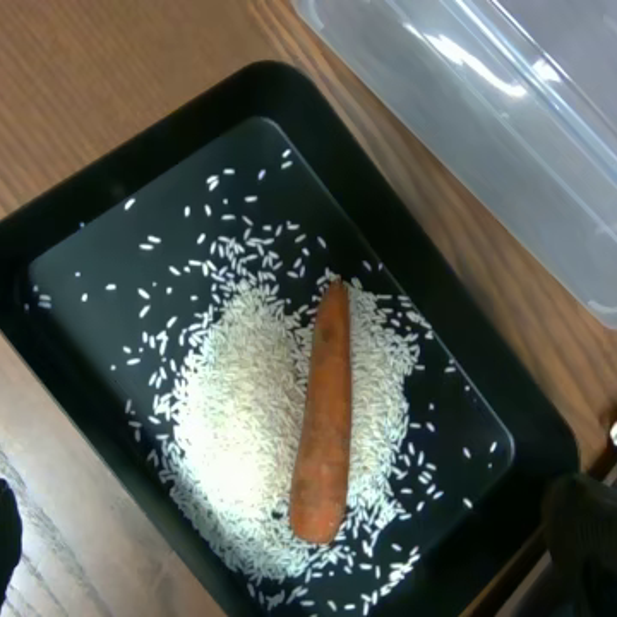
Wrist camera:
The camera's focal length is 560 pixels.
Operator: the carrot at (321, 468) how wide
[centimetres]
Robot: Approximately 2.2 centimetres
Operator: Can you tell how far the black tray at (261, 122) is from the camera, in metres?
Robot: Approximately 0.306 metres
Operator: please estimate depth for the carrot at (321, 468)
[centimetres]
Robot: Approximately 26.4 centimetres
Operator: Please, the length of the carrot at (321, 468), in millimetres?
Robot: Approximately 130 millimetres
